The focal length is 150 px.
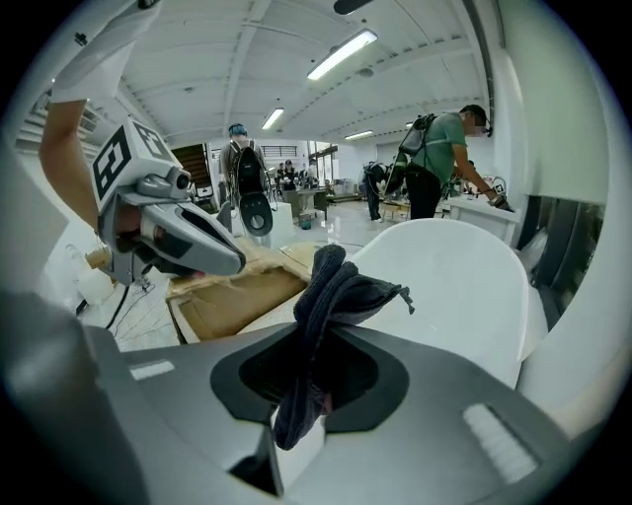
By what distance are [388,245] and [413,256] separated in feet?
0.591

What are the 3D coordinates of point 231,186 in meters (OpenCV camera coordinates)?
(-0.788, -0.573, 1.220)

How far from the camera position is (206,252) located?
133mm

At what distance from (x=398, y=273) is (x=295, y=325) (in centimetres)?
83.8

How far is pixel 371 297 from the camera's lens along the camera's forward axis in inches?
4.06

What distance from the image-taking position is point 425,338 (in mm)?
597

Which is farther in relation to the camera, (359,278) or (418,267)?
(418,267)

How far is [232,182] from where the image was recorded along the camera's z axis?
1.206 m

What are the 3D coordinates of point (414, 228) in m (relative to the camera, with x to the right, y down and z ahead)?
(0.555, -0.116, 0.760)

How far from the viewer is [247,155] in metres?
1.138

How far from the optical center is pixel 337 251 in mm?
110

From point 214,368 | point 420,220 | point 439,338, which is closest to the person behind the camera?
point 214,368

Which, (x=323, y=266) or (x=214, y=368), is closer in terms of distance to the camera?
(x=214, y=368)

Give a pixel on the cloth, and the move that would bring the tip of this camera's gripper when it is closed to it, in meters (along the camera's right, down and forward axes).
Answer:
[336, 280], offset (0.020, -0.031, -0.006)

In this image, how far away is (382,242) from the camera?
737 mm

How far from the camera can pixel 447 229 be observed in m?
0.674

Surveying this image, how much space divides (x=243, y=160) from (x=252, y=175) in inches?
6.31

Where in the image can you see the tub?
[464,276]

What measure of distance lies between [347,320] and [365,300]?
20 mm
